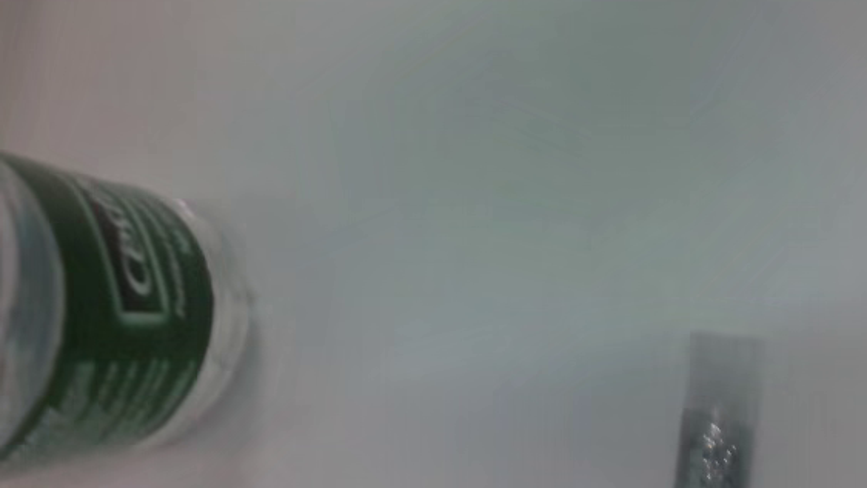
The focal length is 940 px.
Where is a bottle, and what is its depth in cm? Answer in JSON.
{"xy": [108, 322], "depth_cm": 16.0}
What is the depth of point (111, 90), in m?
0.243
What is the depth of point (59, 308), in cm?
14.4
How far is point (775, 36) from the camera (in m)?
0.217
